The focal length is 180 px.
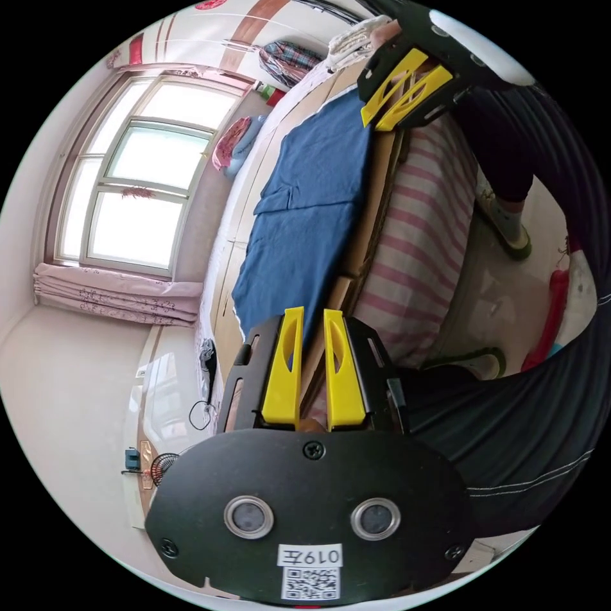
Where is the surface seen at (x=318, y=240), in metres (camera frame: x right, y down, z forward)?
(0.023, -0.122, 0.325)

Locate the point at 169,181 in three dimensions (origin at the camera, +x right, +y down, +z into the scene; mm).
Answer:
(-2586, -2370, 2377)

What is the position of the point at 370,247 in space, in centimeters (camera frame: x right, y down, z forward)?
(10.4, -9.3, 27.0)

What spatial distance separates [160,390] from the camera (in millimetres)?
1541

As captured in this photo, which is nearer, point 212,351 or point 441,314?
point 441,314

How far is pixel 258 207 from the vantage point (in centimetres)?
58.4

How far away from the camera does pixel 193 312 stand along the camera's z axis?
292.6 cm

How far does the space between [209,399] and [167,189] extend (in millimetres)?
3681

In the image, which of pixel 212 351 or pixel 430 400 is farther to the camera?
pixel 212 351

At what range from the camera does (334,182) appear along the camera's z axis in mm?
304

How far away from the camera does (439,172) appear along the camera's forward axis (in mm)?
241

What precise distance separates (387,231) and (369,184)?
86mm

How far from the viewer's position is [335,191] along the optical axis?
297 mm

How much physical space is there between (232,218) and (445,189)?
1.525 metres

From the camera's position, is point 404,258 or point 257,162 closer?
point 404,258

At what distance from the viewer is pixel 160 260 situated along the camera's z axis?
2841 millimetres

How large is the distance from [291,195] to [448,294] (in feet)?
1.743

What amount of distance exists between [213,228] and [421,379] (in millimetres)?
3504

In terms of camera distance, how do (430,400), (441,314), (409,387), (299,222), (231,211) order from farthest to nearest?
(231,211) → (441,314) → (299,222) → (409,387) → (430,400)

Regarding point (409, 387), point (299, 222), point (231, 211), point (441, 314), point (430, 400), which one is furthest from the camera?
point (231, 211)

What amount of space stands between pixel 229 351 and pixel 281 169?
0.806m

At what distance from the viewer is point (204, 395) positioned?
4.477ft

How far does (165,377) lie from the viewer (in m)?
1.750
